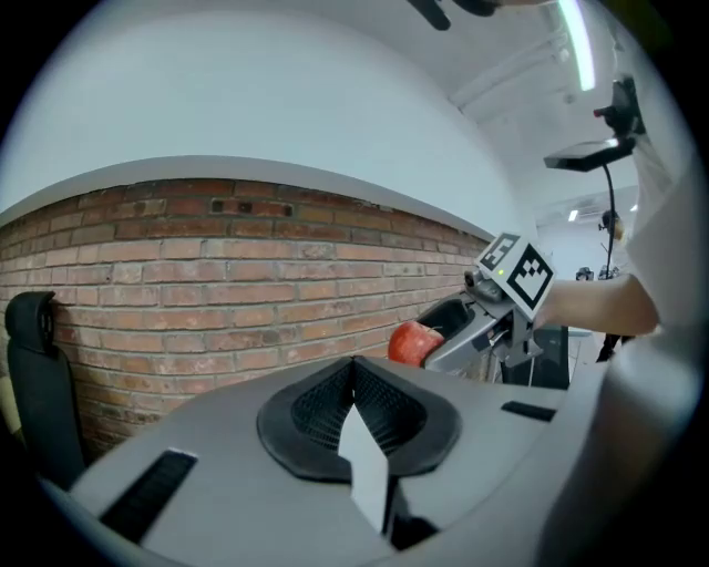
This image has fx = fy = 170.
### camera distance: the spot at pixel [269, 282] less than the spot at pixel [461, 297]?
no

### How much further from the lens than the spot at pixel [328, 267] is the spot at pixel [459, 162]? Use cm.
25.1 centimeters

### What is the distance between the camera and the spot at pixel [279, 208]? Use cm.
43.8 centimeters

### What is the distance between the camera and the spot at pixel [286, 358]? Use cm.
42.8 centimeters

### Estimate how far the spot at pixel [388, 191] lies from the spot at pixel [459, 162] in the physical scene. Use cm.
72.2 centimeters

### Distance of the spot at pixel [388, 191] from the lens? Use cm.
46.4 centimeters

